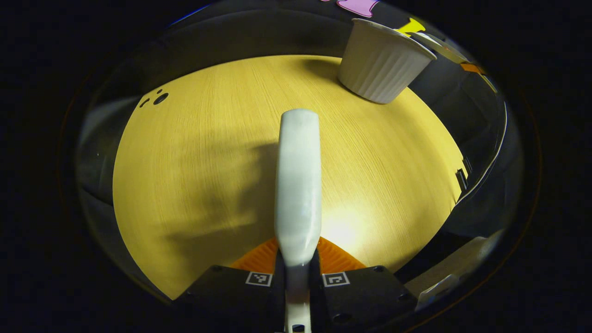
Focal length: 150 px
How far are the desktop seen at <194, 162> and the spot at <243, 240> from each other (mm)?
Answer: 134 mm
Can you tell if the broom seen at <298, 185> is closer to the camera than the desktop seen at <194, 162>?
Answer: yes
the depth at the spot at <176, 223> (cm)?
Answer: 13.9 cm
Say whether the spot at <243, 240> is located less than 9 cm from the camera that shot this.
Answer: no
